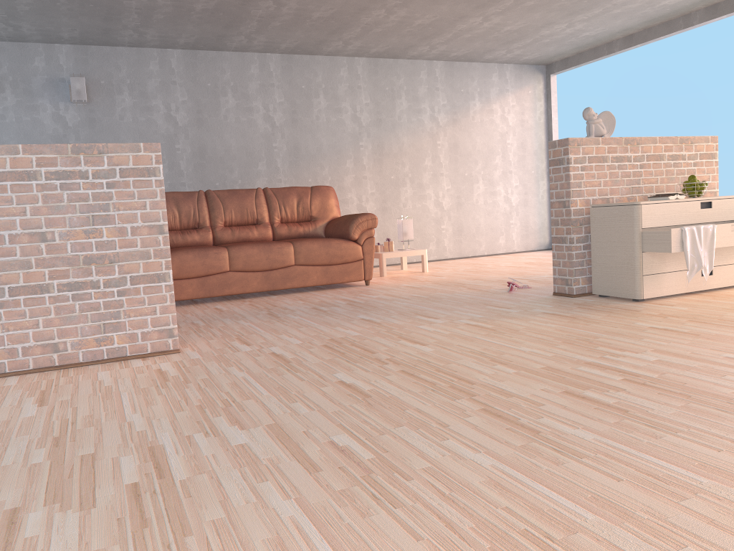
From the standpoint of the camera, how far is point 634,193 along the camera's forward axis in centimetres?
442

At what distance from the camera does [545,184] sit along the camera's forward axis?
8628 mm

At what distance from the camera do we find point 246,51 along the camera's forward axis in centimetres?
686

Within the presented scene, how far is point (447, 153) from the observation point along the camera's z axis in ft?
26.2

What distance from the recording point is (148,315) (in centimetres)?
317

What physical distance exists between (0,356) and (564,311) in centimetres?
298

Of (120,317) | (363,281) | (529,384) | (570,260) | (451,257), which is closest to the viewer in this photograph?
(529,384)

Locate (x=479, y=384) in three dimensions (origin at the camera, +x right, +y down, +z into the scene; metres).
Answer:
(0.41, 0.40, 2.32)

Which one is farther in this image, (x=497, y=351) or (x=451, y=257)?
(x=451, y=257)

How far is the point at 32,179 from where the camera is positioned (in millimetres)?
2928

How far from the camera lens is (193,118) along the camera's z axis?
6.72m

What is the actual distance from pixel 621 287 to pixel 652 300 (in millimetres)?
195

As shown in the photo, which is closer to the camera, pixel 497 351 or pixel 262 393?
pixel 262 393

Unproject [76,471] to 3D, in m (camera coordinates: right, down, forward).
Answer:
(-0.79, 0.53, 1.72)

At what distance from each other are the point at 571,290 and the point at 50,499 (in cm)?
350

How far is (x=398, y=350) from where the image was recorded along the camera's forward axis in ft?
9.75

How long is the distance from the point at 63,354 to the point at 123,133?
13.1 feet

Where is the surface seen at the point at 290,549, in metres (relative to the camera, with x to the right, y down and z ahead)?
(-0.15, 0.53, 1.24)

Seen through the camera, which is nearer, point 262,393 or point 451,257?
point 262,393

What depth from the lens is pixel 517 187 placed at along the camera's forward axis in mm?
8445

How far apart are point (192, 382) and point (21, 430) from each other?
2.19 feet

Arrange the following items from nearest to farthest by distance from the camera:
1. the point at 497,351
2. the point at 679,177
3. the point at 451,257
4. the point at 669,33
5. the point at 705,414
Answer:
the point at 705,414, the point at 497,351, the point at 679,177, the point at 669,33, the point at 451,257

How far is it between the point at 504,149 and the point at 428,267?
224 centimetres
